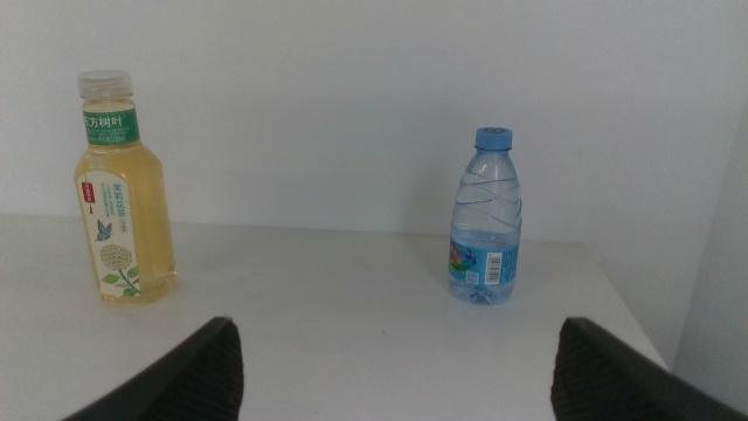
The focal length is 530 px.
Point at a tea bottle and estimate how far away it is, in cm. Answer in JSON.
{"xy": [118, 193], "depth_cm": 44.5}
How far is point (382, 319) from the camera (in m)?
0.479
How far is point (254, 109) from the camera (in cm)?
62.5
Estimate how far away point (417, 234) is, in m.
0.667
